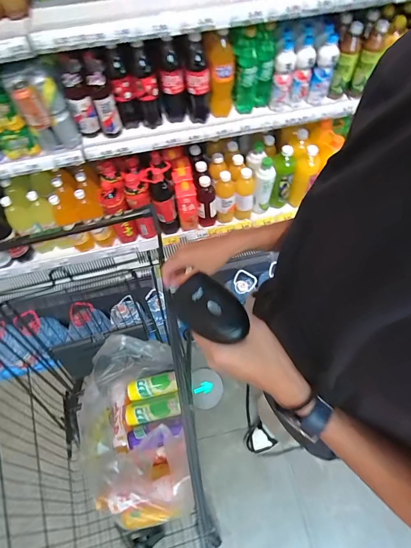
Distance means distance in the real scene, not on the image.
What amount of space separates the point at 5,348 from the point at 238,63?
1011mm

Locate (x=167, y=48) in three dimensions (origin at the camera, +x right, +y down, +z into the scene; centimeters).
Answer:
(-10.5, -61.6, 83.8)

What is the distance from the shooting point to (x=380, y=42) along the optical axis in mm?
895

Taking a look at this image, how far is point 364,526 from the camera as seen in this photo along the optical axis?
3.761 feet

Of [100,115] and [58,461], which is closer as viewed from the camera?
[58,461]

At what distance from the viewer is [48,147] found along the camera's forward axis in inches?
38.33

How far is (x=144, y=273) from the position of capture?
4.433 feet

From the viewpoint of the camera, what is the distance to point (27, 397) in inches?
31.73

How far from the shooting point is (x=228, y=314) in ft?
1.124

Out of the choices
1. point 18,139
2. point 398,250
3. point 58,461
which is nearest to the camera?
point 398,250

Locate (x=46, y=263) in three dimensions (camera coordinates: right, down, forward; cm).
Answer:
(-65.6, -4.5, 126.5)

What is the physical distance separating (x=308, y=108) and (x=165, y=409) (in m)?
1.060

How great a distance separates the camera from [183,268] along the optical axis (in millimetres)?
585

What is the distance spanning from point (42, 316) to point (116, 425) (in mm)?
571

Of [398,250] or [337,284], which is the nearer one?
[398,250]

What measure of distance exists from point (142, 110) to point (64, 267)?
2.288 ft

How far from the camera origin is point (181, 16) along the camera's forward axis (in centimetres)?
74.0

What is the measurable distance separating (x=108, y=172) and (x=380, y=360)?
1.107 meters

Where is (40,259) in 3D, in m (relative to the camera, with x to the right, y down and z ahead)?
(-0.681, -0.062, 1.265)

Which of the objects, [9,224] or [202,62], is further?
[9,224]

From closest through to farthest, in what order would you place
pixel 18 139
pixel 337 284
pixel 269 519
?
pixel 337 284
pixel 18 139
pixel 269 519

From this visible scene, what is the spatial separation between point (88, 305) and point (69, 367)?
385mm

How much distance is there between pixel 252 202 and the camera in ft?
4.206
